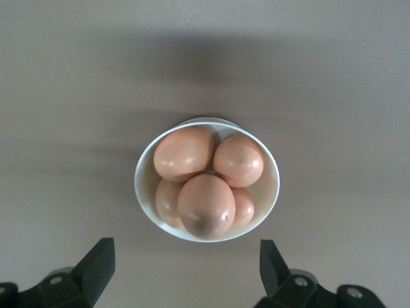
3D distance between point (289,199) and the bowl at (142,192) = 15.3 cm.
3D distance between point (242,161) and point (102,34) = 14.9 cm.
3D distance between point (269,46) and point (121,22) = 11.8 cm.
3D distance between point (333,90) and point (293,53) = 4.9 cm.
